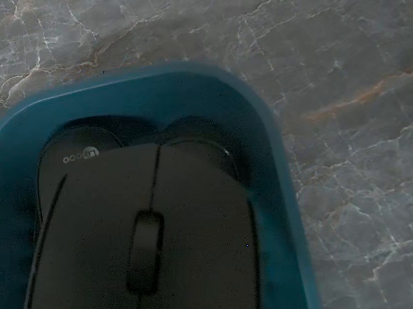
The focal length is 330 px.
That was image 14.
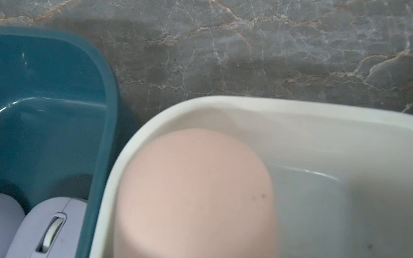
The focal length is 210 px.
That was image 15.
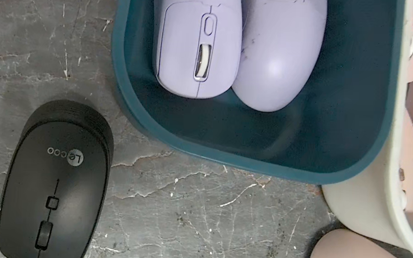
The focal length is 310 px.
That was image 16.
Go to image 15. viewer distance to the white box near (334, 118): 3.6 in.
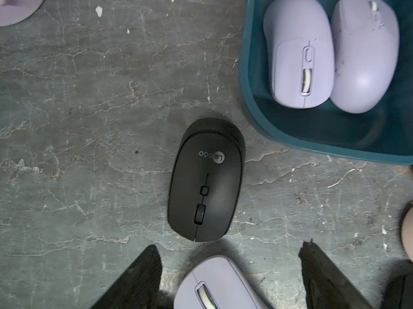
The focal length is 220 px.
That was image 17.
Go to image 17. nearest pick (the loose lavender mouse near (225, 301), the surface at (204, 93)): The loose lavender mouse near (225, 301).
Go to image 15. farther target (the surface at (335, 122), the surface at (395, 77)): The surface at (395, 77).
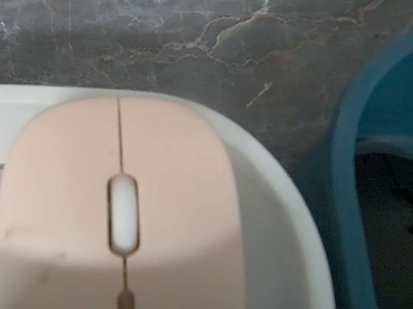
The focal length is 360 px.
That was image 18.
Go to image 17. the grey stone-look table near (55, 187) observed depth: 8.3 in.
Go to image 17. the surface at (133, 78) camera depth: 8.4 in.
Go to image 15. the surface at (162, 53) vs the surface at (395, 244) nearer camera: The surface at (395, 244).
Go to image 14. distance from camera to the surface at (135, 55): 9.6 in.
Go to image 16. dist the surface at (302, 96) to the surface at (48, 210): 7.7 in.
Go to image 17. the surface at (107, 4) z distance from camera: 8.7 in.
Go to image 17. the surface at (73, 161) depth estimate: 8.3 in.
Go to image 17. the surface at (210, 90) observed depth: 8.3 in.
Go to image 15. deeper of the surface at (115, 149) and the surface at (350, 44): The surface at (350, 44).
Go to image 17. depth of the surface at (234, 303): 6.7 in.
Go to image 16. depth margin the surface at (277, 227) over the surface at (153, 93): 1.4 in.
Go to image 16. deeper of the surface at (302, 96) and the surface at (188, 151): The surface at (302, 96).
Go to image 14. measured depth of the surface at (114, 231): 2.9 in.
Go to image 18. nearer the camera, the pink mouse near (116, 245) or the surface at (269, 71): The pink mouse near (116, 245).
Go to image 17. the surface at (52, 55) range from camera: 8.6 in.
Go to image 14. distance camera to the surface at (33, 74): 9.4 in.
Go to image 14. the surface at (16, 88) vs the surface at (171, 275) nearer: The surface at (171, 275).
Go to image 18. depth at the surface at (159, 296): 3.0 in.
